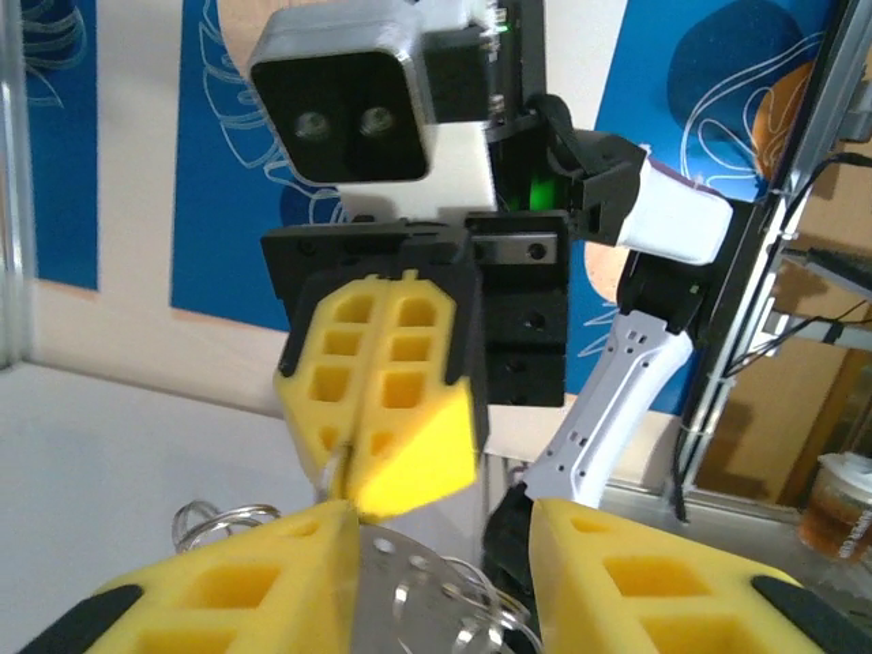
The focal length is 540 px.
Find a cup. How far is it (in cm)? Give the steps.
Position in the image: (837, 518)
Opposite edges: (835, 454), (835, 557)
Span in pixels = 557 - 454 = 103 px
Actual span ≈ 13.9 cm
Depth = focal length * actual span / span in pixels = 540 * 13.9 / 103 = 72.9 cm
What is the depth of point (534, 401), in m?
0.188
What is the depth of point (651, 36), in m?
0.633
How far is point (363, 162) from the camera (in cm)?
14.7
